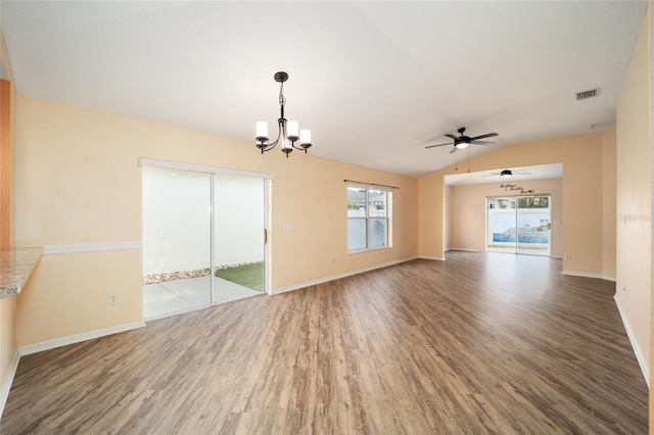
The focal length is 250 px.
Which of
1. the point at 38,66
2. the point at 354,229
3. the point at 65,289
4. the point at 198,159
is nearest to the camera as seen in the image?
the point at 38,66

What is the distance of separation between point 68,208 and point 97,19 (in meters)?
2.00

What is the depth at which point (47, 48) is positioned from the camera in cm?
209

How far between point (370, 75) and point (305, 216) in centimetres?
289

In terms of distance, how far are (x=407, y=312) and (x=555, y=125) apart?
481 cm

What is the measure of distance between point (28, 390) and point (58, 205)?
1.76 m

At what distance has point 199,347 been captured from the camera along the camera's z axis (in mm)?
2688

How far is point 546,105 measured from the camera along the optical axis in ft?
13.2

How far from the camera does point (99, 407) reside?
1823 millimetres

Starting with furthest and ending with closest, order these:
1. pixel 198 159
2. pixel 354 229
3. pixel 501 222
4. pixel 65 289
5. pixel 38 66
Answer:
pixel 501 222 → pixel 354 229 → pixel 198 159 → pixel 65 289 → pixel 38 66

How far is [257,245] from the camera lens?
4.55 metres

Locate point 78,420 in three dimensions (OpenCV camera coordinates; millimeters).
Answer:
(-1698, 1384, 1712)

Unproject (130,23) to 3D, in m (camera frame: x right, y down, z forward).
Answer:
(-1.53, -1.51, 1.96)

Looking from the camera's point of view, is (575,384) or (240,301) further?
(240,301)

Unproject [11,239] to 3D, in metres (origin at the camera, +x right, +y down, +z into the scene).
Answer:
(-3.03, 0.21, 2.41)

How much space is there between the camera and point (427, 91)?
3.32 metres

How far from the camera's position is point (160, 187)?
3.55 m

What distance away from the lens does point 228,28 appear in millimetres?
2057

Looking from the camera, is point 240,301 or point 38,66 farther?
point 240,301

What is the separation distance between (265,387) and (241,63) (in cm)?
294

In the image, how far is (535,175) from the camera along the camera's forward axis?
26.4 ft

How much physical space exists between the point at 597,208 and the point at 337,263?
578 cm

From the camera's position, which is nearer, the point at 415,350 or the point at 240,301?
the point at 415,350
